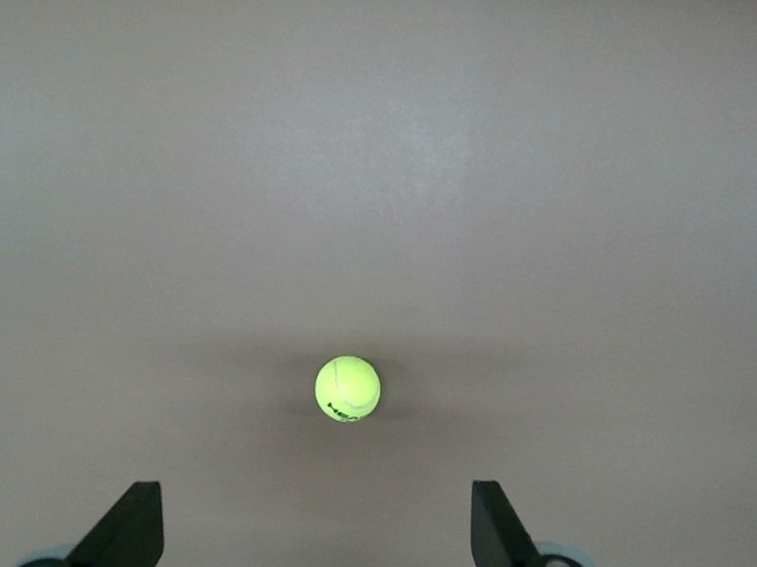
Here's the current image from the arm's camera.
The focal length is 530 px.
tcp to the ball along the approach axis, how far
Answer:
334 millimetres.
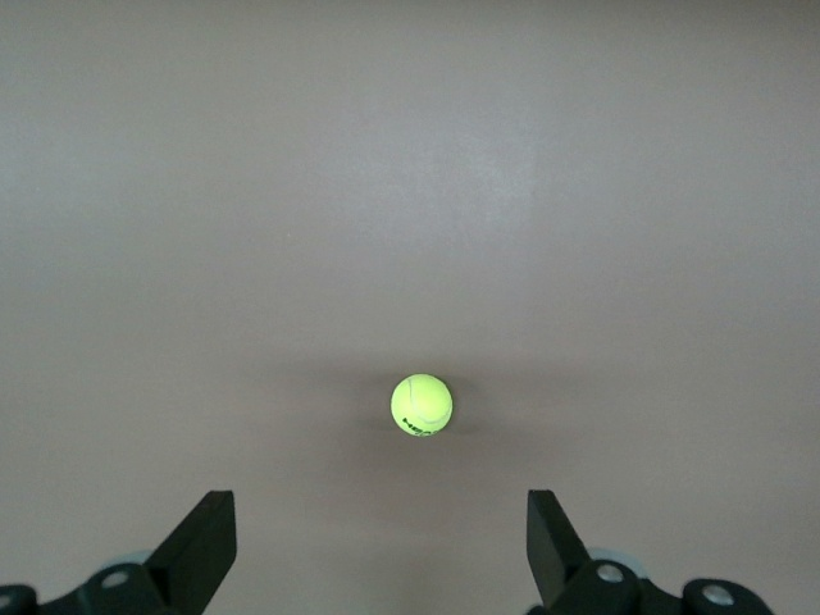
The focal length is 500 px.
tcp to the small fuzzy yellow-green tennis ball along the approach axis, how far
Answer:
337 millimetres.
